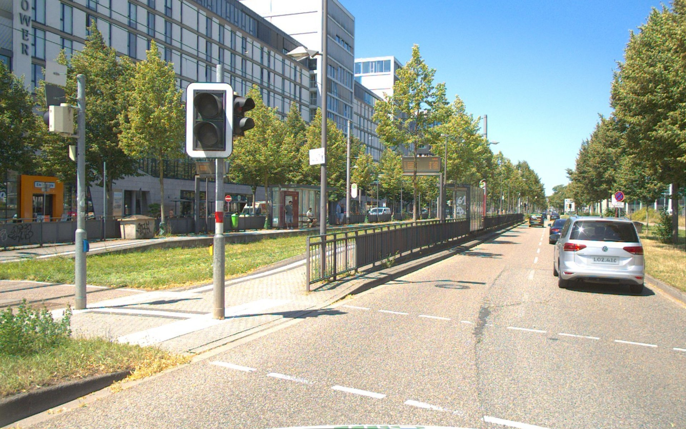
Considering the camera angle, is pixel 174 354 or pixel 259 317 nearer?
pixel 174 354

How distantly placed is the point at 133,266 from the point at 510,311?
10524 millimetres

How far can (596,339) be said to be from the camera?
7696 millimetres

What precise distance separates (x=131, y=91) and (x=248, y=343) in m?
36.9

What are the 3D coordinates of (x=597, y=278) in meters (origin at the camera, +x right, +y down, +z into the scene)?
(5.16, 1.33, 11.94)

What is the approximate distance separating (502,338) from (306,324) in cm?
269

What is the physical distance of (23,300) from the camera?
10221mm

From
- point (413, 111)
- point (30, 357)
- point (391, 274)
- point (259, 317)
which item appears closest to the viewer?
point (30, 357)

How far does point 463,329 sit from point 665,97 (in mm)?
22196

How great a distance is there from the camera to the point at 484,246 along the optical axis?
2958 centimetres

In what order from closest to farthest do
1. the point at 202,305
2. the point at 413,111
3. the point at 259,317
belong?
the point at 259,317 < the point at 202,305 < the point at 413,111

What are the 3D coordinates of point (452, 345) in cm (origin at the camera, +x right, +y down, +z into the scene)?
(127, 158, 709)

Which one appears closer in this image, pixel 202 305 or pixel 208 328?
pixel 208 328

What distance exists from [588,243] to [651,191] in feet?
125

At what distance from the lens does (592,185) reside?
74.9 meters

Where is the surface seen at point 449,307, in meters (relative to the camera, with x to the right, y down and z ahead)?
(1.76, 1.61, 10.02)

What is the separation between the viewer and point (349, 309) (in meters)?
9.63

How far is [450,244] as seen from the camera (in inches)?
941

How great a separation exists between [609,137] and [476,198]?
1968 inches

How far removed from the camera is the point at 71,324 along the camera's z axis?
219 inches

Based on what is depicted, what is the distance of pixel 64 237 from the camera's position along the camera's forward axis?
20.9 m

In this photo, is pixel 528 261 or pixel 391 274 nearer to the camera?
pixel 391 274

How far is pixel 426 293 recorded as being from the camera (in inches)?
464
